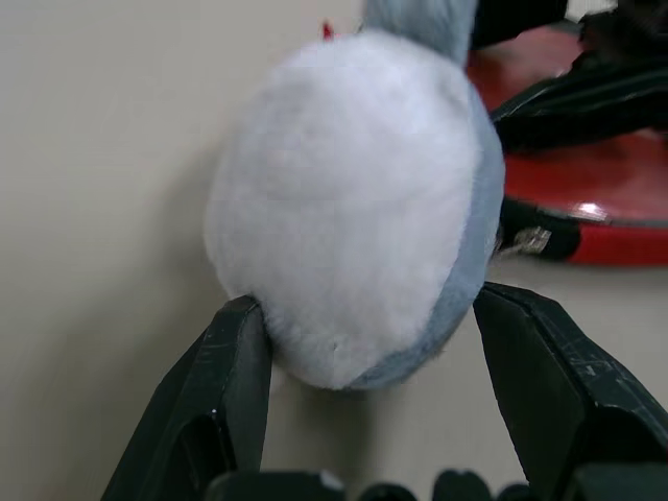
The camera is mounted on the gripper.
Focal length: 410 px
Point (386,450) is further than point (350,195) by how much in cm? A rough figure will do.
The depth gap between point (350,195) and the farther point (386,450) is 3 cm.
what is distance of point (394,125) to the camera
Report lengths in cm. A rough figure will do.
The range from the camera to point (394,125) is 8 cm.
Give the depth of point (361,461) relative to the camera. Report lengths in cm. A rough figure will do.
Along the camera's viewing axis, point (361,461) is 11 cm out.
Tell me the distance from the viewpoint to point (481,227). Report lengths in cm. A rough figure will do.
The estimated depth of point (481,227) from the camera is 8 cm.
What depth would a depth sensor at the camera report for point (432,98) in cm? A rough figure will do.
The distance from the camera to point (432,98) is 8 cm.
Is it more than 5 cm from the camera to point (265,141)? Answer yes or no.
Yes.
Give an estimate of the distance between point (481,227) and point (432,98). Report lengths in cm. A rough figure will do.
The 3D distance between point (481,227) and point (432,98) comes to 3 cm.
